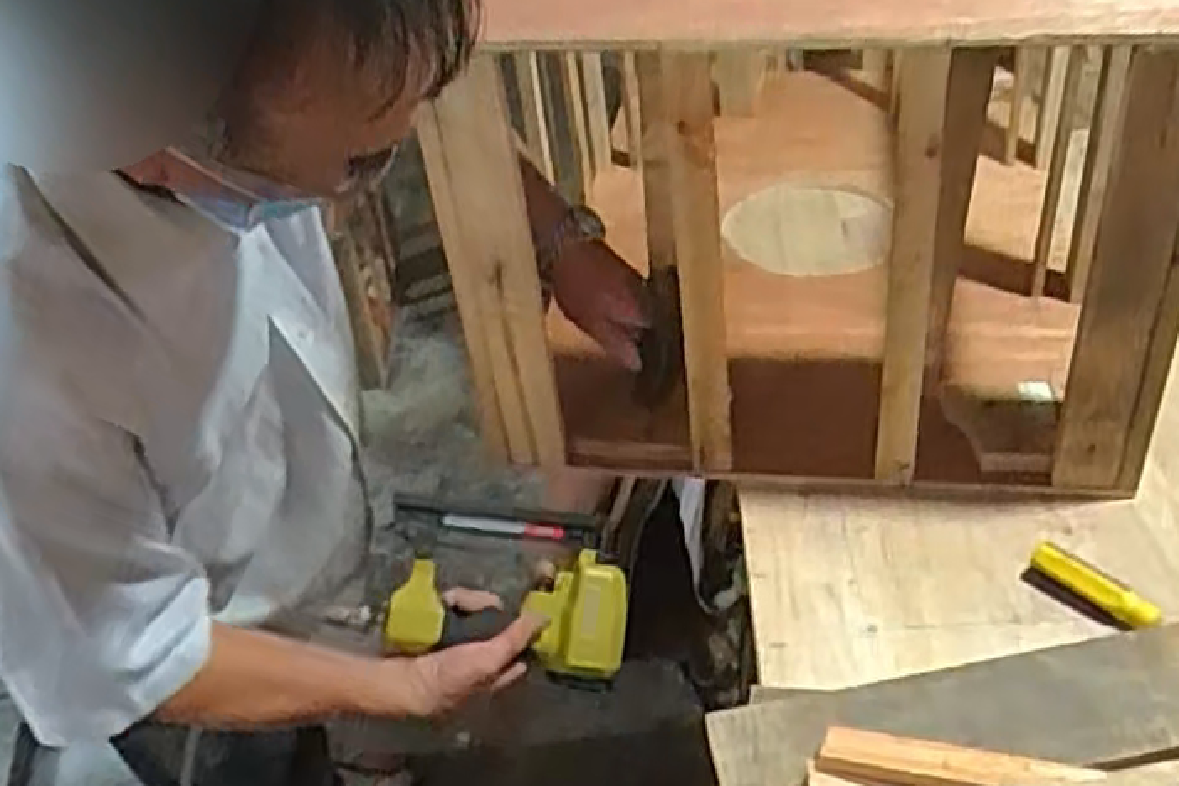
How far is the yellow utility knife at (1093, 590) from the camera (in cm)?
82.1
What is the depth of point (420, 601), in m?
0.977
